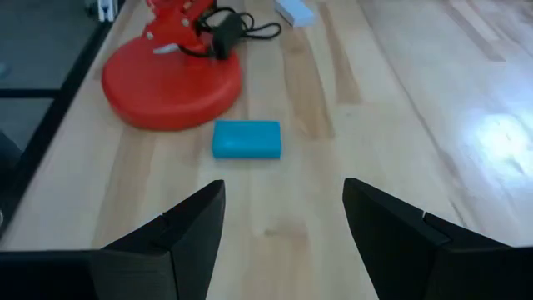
- Would the pale block located at (293, 12) have a smaller row number than the teal block located at (246, 139) in an image array where row 0 is the top?
a: no
b: yes
- b
- If you swept your eyes up from the bottom edge of the picture, which of the pale block located at (293, 12) or the teal block located at (246, 139) would you come to first?
a: the teal block
b: the pale block
- a
